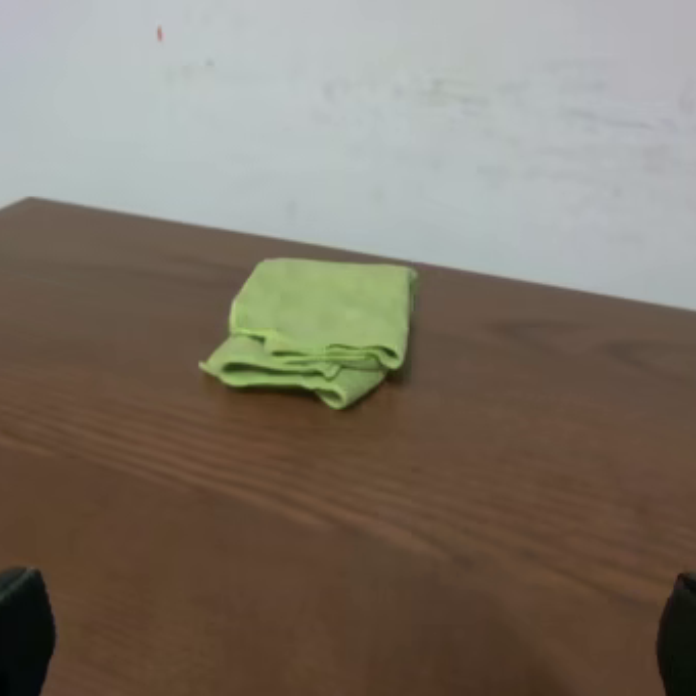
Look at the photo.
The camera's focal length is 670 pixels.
1. Check whether the end effector's approach axis comes within 4.8 cm of the green cloth at x=320, y=314.
nope
2. If the end effector travels 60 cm straight along where it's pointed, does it stop short of the green cloth at x=320, y=314?
nope
